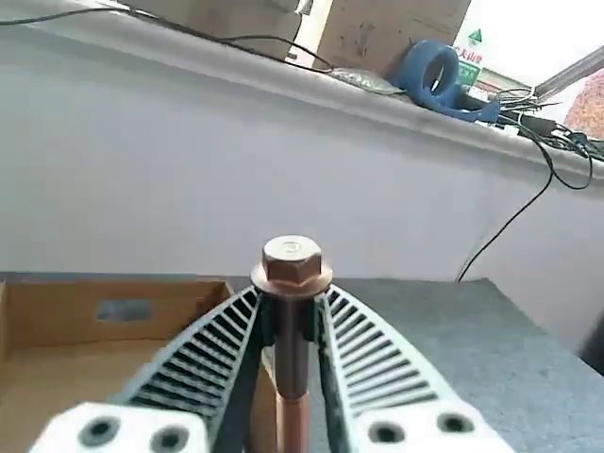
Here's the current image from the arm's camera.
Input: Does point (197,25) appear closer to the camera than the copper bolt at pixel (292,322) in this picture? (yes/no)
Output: No.
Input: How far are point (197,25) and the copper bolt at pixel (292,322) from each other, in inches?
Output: 14.0 inches or so.
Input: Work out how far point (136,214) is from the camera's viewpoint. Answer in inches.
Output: The camera is 18.3 inches from point (136,214).
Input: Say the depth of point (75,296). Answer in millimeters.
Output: Around 353 millimeters.
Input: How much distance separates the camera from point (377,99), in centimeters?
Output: Approximately 49.9 centimeters.
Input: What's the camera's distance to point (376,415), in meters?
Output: Its depth is about 0.072 meters.
